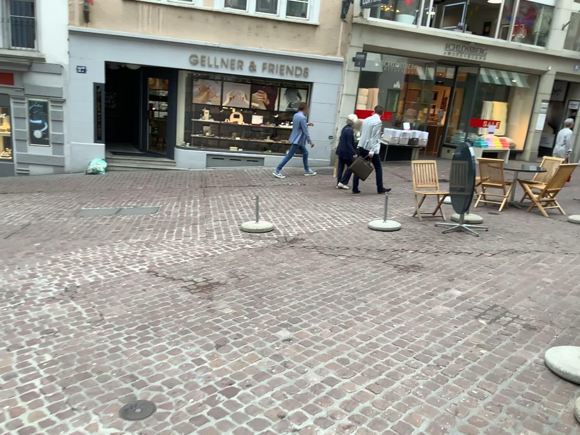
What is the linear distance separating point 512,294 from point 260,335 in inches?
94.1

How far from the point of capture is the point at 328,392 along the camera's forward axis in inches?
106

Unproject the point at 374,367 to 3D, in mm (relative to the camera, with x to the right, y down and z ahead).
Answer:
(549, 927, 2984)

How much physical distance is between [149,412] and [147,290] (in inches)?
76.8

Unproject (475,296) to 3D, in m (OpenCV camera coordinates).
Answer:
(1.68, 0.70, 4.23)

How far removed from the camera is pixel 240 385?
276 centimetres

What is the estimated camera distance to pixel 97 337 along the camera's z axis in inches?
132

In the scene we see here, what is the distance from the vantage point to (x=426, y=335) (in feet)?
11.3

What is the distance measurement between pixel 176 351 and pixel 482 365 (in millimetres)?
1965

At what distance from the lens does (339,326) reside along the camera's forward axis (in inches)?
141

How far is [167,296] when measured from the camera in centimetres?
417

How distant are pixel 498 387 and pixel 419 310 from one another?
1.16 meters

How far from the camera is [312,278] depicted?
15.2 ft

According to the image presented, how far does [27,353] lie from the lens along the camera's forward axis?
10.2 ft

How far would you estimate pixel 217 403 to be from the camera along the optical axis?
8.46 feet

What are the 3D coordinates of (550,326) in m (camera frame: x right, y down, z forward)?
(2.02, 0.82, 3.65)

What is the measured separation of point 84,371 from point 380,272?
2.98 m
